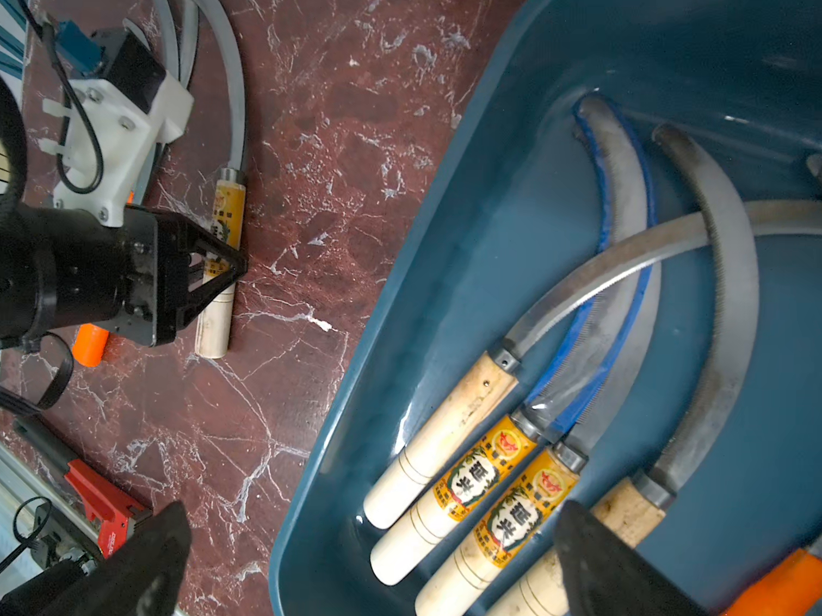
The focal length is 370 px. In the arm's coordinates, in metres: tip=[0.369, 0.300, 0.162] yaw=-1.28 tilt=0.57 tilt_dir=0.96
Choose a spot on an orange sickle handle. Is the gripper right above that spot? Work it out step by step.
Orange sickle handle: at (776, 602)
Where the gripper would land: (452, 400)
Error right in the image ≈ 0.148 m
Error up in the image ≈ -0.077 m
Image right, in the arm's axes = (cos(yaw), sin(yaw)) = (cos(-1.28), sin(-1.28)) = (0.287, -0.958)
Image up, in the arm's axes = (-sin(yaw), cos(yaw)) = (0.958, 0.287)
Move = error right × image right + error up × image up = 0.148 × (0.287, -0.958) + (-0.077) × (0.958, 0.287) = (-0.031, -0.164) m
Goal = tip + move = (0.369, 0.300) + (-0.031, -0.164) = (0.338, 0.136) m
Distance to move = √((-0.031)² + (-0.164)²) = 0.167 m
Lined up (within 0.02 m)? 0.167 ≥ 0.02, so no
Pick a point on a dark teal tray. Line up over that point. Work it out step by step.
Dark teal tray: at (768, 69)
Where the gripper would land: (452, 400)
Error right in the image ≈ 0.125 m
Error up in the image ≈ 0.139 m
Image right, in the arm's axes = (cos(yaw), sin(yaw)) = (cos(-1.28), sin(-1.28)) = (0.287, -0.958)
Image up, in the arm's axes = (-sin(yaw), cos(yaw)) = (0.958, 0.287)
Move = error right × image right + error up × image up = 0.125 × (0.287, -0.958) + 0.139 × (0.958, 0.287) = (0.169, -0.080) m
Goal = tip + move = (0.369, 0.300) + (0.169, -0.080) = (0.538, 0.220) m
Distance to move = √(0.169² + (-0.080)²) = 0.187 m
Already lined up (within 0.02 m)? 0.187 ≥ 0.02, so no
